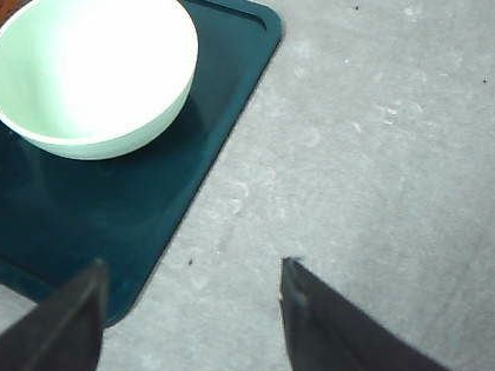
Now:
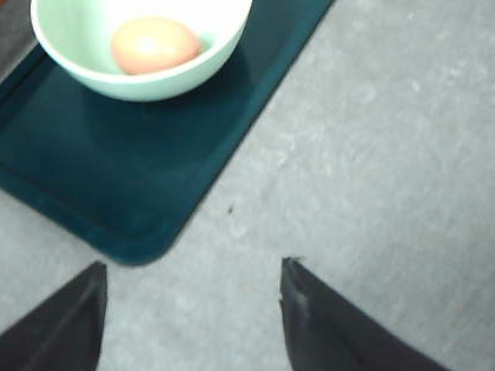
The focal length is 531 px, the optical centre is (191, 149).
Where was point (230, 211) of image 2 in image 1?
[190, 263]
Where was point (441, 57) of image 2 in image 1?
[378, 97]
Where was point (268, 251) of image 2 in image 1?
[230, 301]
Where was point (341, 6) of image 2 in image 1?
[282, 55]
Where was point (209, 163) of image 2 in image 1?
[166, 216]
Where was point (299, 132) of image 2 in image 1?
[252, 179]
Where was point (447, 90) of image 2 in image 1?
[386, 129]
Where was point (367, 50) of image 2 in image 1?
[309, 95]
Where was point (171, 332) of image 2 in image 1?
out of view
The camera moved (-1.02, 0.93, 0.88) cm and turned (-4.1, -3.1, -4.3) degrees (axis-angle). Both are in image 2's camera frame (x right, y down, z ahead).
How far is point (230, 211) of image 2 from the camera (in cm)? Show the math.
In image 1: (190, 263)
Lens distortion: small
Without the rotation = (190, 263) rotated by (4.1, 3.1, 4.3) degrees = (212, 225)
Shift in x = 212 - 230 = -18 px
Pixels from centre = 212 - 191 = 21 px
Depth = (focal length * move right - pixels from centre * move ahead) / shift = (531 * (-1.02) - 21 * 0.88) / (-18) = (-541.62 - 18.48) / (-18) = -560.1 / (-18) = 31.1 cm
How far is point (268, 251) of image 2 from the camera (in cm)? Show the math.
In image 1: (230, 301)
Lens distortion: small
Without the rotation = (230, 301) rotated by (4.1, 3.1, 4.3) degrees = (248, 265)
Shift in x = 248 - 268 = -20 px
Pixels from centre = 248 - 191 = 57 px
Depth = (focal length * move right - pixels from centre * move ahead) / shift = (531 * (-1.02) - 57 * 0.88) / (-20) = (-541.62 - 50.16) / (-20) = -591.78 / (-20) = 29.6 cm
